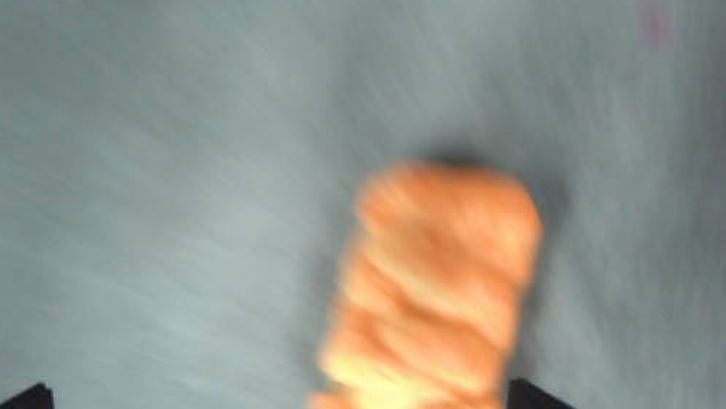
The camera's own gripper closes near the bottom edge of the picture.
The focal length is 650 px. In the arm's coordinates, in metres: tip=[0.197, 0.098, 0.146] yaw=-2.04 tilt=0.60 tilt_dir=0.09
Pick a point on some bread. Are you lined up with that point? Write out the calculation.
Bread: at (428, 327)
Spot straight below the gripper: (378, 373)
Offset right in the image ≈ 0.016 m
Offset up in the image ≈ 0.016 m
Image right, in the arm's axes = (cos(yaw), sin(yaw)) = (cos(-2.04), sin(-2.04)) = (-0.452, -0.892)
Image up, in the arm's axes = (-sin(yaw), cos(yaw)) = (0.892, -0.452)
Move = offset right · image right + offset up · image up = 0.016 · (-0.452, -0.892) + 0.016 · (0.892, -0.452) = (0.007, -0.022) m
Goal = tip + move = (0.197, 0.098) + (0.007, -0.022) = (0.204, 0.076) m
Length of the move = √(0.007² + (-0.022)²) = 0.023 m
Lined up (within 0.02 m)? 0.023 ≥ 0.02, so no
